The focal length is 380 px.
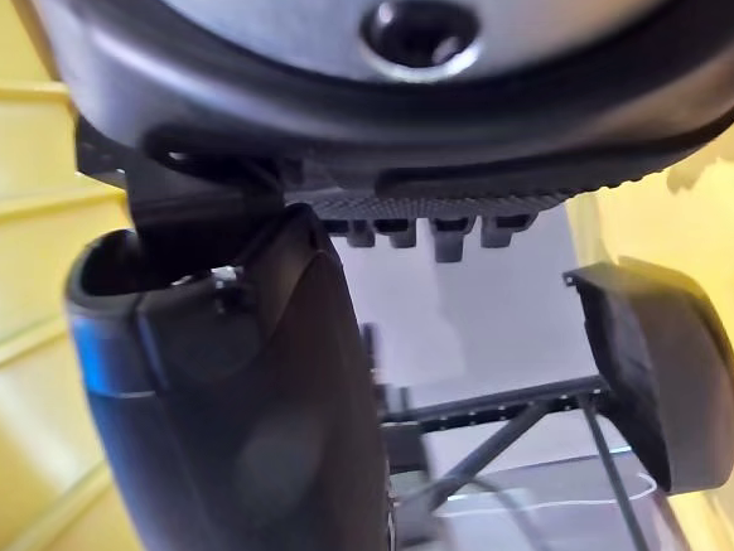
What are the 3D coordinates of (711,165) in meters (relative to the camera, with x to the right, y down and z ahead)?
(0.169, -0.054, 0.179)

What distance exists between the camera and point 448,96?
52 millimetres

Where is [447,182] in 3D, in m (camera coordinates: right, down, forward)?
(0.014, -0.016, 0.066)

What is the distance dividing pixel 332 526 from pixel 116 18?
81 mm

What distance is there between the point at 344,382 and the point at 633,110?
0.07 meters

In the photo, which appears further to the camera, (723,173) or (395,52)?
(723,173)

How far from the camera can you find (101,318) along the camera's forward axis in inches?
1.97

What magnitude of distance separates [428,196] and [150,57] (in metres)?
0.05

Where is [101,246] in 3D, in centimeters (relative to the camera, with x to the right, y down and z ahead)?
(-4.3, -0.5, 6.4)

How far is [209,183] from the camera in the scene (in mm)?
63

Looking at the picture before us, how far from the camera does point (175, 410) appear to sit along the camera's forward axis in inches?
2.08

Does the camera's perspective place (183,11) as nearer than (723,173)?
Yes

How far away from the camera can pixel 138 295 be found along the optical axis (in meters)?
0.05

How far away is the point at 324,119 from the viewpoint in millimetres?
53

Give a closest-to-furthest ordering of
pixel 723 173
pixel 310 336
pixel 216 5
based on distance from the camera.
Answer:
pixel 216 5
pixel 310 336
pixel 723 173

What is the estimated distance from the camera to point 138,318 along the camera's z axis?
4.9 cm

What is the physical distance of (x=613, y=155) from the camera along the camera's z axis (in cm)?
5.6

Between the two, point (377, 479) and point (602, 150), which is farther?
point (377, 479)

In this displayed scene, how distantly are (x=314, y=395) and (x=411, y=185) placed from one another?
4.0cm

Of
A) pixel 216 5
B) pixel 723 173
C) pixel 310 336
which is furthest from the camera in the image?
pixel 723 173

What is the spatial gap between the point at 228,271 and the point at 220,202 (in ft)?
0.05

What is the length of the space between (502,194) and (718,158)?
6.98 inches

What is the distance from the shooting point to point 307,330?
6.7cm
